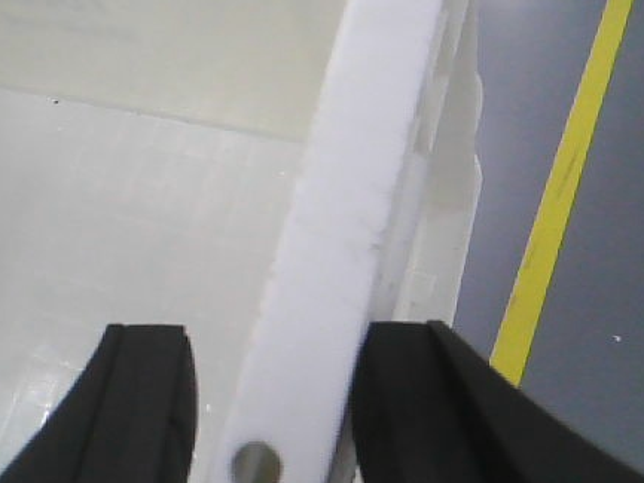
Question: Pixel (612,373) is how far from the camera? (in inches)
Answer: 45.6 inches

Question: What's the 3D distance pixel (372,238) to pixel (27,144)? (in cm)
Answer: 30.3 centimeters

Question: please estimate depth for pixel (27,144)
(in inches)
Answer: 14.3 inches

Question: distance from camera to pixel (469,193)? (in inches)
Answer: 9.8 inches

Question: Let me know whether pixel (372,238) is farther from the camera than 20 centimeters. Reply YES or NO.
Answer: NO

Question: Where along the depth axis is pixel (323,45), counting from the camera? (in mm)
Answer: 298 millimeters

